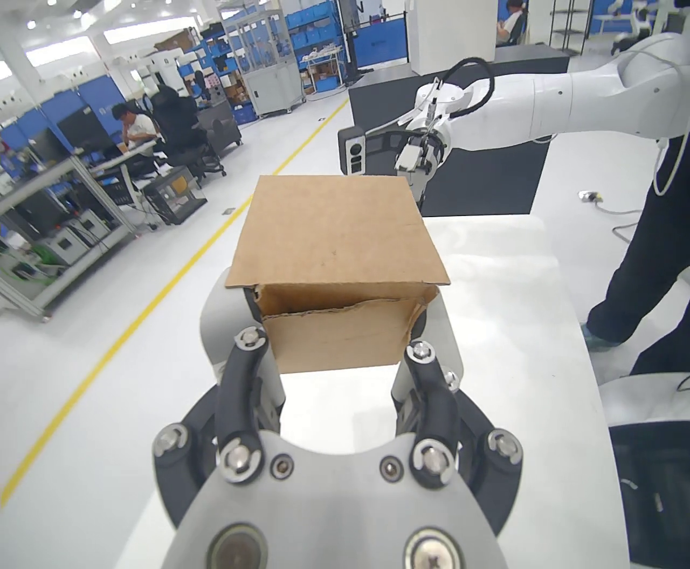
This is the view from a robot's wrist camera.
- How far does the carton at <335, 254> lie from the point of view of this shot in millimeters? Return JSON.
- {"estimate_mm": 102}
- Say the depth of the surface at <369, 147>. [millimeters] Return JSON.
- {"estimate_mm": 397}
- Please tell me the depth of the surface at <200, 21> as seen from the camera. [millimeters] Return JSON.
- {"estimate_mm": 5415}
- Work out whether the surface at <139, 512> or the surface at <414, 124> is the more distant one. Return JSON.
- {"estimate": "surface at <139, 512>"}
